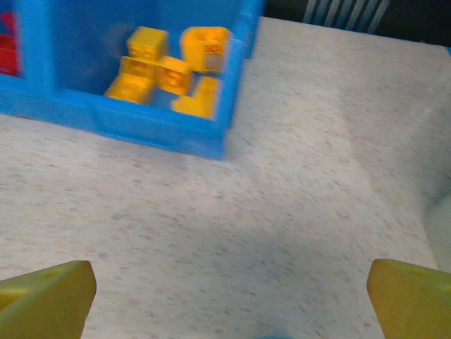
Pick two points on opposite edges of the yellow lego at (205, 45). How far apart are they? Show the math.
True size ≈ 5.0 cm
Edges: (205, 27), (205, 72)
Size in the image = 72 - 27 = 45 px
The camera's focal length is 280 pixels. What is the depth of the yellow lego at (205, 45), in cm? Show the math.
Depth = focal length × true size / size in the image = 280 × 5.0 / 45 = 31.1 cm
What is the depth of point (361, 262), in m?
0.217
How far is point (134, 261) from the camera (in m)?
0.202
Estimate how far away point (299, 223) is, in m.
0.233
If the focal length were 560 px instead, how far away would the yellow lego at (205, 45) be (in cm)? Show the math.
Depth = focal length × true size / size in the image = 560 × 5.0 / 45 = 62.2 cm
